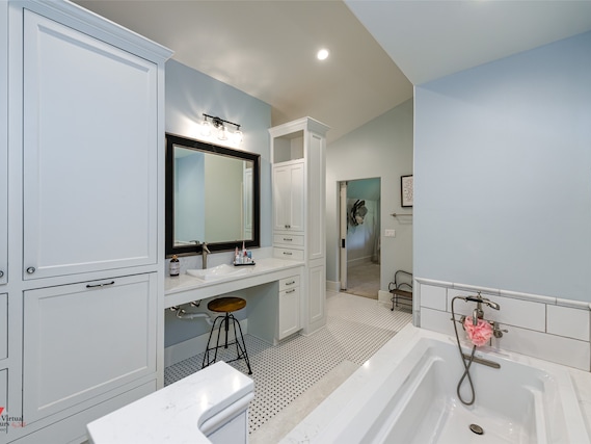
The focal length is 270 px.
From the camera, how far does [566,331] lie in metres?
1.49

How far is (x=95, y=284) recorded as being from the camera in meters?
1.45

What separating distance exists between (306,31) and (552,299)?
269 cm

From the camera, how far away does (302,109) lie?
11.5 ft

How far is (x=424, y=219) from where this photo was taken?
77.1 inches

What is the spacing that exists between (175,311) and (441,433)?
7.01ft

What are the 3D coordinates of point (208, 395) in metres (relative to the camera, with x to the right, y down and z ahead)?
(-0.19, 0.38, 0.59)

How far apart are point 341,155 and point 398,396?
3856 millimetres

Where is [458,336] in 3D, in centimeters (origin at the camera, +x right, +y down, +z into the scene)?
(110, 77, 179)

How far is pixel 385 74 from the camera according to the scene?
3223mm

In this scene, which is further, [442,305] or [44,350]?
[442,305]

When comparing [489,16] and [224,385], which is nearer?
[224,385]

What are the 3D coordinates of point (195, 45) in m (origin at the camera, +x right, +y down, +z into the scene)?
(-0.85, -1.50, 2.26)

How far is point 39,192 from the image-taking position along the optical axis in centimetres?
129

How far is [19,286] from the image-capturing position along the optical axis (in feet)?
4.08

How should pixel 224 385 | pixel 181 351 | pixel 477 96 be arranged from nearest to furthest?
pixel 224 385
pixel 477 96
pixel 181 351

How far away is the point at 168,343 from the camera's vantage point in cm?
238

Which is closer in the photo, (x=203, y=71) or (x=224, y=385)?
(x=224, y=385)

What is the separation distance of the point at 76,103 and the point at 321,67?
7.47ft

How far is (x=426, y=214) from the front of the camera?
195 cm

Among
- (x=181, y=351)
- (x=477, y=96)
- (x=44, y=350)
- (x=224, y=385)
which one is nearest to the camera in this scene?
(x=224, y=385)

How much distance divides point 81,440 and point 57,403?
0.27m

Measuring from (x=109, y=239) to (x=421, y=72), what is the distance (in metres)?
2.23
